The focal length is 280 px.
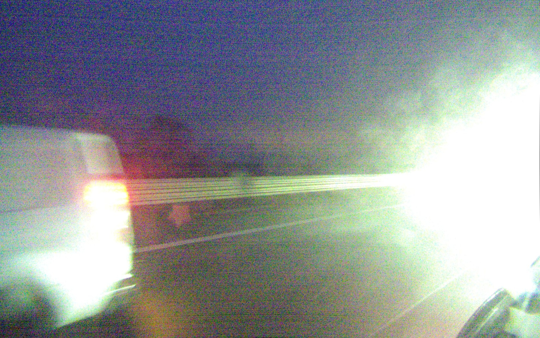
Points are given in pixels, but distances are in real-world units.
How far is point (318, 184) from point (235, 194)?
4631 millimetres

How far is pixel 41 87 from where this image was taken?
2.11 meters

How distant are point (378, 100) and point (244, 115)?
4.13 ft

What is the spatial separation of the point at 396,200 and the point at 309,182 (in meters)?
3.89

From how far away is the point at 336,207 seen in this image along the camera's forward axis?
10098mm

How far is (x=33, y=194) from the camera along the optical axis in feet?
6.58

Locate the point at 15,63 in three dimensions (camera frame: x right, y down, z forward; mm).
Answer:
(-1761, -689, 1957)

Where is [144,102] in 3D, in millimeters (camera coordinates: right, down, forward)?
(-1090, -546, 2500)

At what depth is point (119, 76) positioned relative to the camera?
2.02 meters

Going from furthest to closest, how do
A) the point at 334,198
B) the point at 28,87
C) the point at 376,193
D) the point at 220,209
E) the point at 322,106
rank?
the point at 376,193, the point at 334,198, the point at 220,209, the point at 322,106, the point at 28,87

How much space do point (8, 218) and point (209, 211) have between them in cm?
732

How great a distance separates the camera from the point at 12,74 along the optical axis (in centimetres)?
196

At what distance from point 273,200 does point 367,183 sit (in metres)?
6.91

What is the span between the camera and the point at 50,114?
7.01 ft

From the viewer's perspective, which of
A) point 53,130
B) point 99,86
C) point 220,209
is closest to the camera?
point 53,130

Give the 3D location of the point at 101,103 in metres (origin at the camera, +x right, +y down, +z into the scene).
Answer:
(-1.38, -0.50, 2.34)

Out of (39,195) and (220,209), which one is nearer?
(39,195)

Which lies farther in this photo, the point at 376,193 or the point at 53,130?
the point at 376,193

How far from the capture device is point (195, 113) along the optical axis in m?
2.84

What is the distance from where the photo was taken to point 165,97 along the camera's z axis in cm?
258

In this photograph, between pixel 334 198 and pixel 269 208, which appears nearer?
pixel 269 208

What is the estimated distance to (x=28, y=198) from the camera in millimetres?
1971

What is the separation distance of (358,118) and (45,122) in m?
2.68
